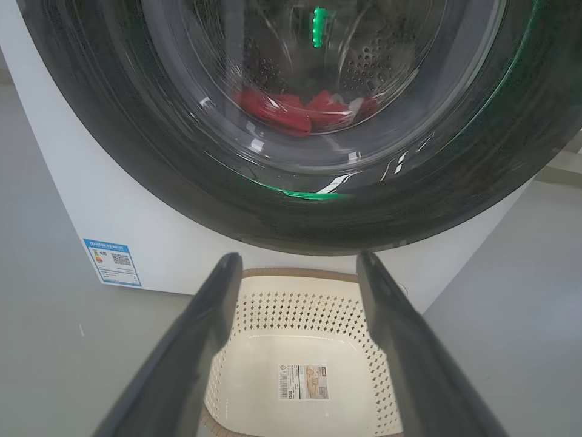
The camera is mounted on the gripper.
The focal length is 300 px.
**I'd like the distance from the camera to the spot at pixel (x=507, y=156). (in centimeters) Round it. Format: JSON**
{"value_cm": 29}

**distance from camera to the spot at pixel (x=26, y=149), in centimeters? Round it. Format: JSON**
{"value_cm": 66}

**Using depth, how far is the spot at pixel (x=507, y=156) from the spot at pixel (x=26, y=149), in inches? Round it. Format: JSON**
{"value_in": 35}

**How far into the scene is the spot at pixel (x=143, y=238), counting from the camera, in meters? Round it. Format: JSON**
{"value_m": 0.43}

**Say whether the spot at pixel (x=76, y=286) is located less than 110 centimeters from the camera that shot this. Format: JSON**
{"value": true}

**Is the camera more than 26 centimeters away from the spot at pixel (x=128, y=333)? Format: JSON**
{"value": true}

